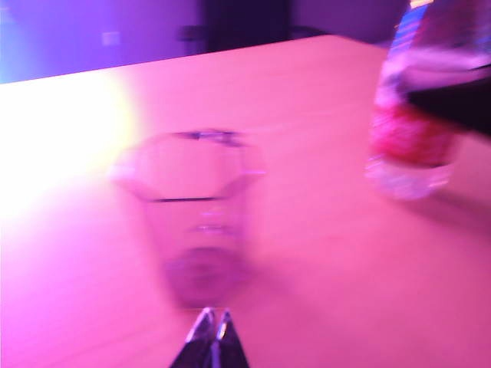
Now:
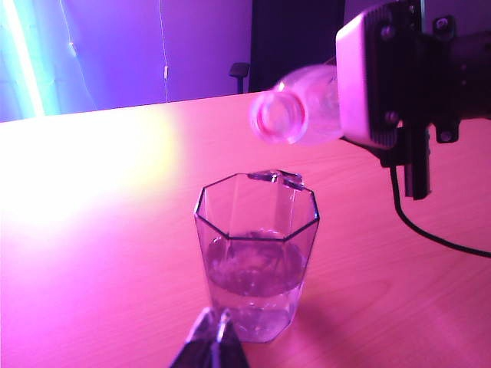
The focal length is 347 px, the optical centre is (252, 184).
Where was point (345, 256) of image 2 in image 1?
[294, 214]
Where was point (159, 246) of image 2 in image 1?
[98, 219]
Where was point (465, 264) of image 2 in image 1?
[410, 214]
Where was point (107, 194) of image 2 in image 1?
[40, 168]
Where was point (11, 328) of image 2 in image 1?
out of view
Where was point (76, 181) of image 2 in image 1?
[5, 156]
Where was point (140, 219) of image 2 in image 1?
[77, 192]
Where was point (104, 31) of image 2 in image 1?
out of view
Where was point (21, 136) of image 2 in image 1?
out of view
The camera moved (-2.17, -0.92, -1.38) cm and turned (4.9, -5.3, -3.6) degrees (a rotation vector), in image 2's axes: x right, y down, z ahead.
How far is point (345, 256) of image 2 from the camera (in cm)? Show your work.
Same point in image 1: (294, 214)
Lens distortion: small
Corrected for the turn = (294, 214) rotated by (-4.9, 5.3, 3.6) degrees = (325, 249)
Disparity in x = 325 - 345 = -20 px
Pixels from centre = 325 - 252 = 73 px
Depth = (focal length × move right - pixels from centre × move ahead) / disparity = (347 × (-2.17) - 73 × (-1.38)) / (-20) = (-752.99 - (-100.74)) / (-20) = -652.25 / (-20) = 32.6 cm
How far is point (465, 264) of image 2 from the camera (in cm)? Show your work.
Same point in image 1: (410, 214)
Lens distortion: small
Corrected for the turn = (410, 214) rotated by (-4.9, 5.3, 3.6) degrees = (450, 258)
Disparity in x = 450 - 465 = -15 px
Pixels from centre = 450 - 252 = 198 px
Depth = (focal length × move right - pixels from centre × move ahead) / disparity = (347 × (-2.17) - 198 × (-1.38)) / (-15) = (-752.99 - (-273.24)) / (-15) = -479.75 / (-15) = 32.0 cm
